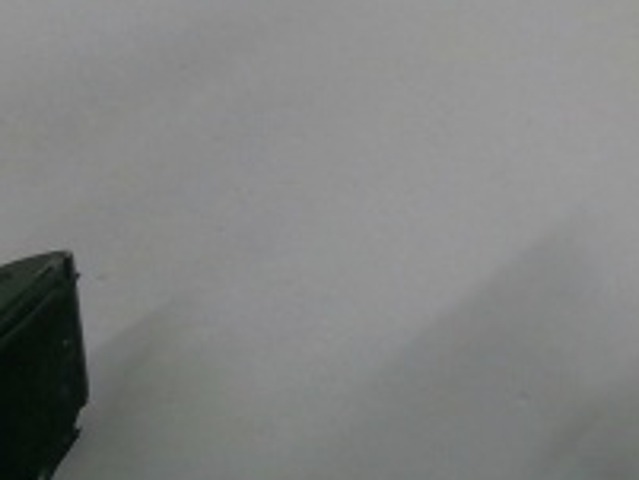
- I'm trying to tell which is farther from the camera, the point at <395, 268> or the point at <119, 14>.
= point at <119, 14>
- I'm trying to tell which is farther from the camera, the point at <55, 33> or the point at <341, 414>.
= point at <55, 33>
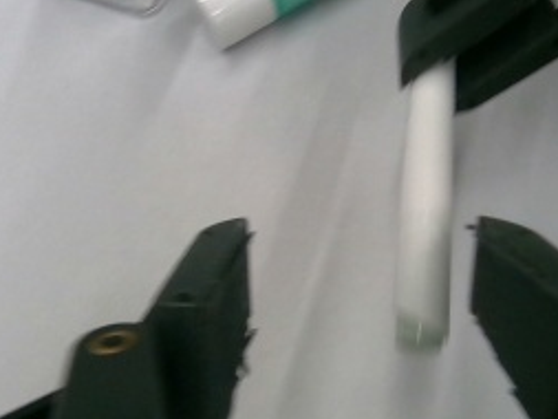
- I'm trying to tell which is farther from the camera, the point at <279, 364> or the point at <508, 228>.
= point at <279, 364>
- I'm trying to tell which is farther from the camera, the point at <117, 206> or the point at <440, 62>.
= point at <117, 206>
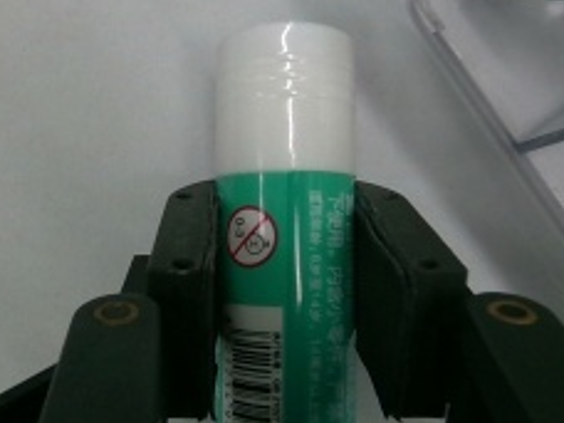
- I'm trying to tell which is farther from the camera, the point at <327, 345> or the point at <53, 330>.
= point at <53, 330>
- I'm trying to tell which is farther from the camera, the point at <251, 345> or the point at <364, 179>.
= point at <364, 179>
